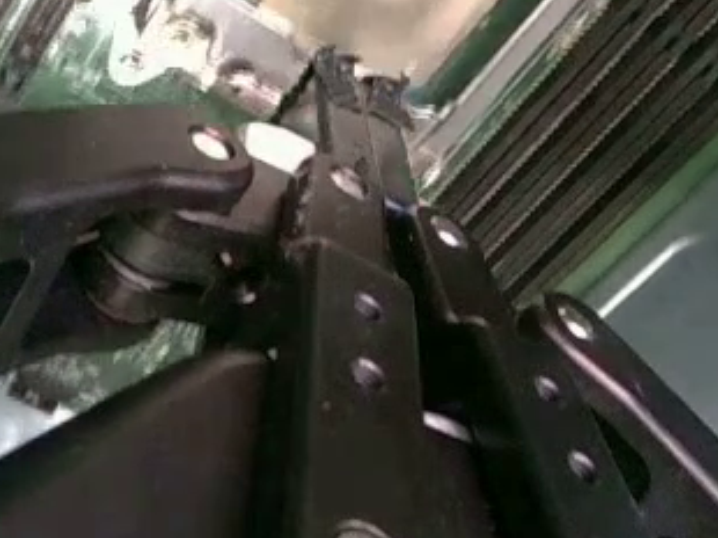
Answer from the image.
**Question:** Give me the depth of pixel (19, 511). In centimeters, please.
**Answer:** 6.1

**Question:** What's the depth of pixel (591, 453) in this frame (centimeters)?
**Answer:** 9.3

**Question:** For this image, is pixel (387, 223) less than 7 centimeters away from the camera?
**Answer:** No.

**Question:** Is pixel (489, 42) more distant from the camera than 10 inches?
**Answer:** No.

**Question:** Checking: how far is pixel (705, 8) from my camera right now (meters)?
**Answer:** 0.182

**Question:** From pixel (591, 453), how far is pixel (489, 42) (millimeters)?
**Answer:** 108

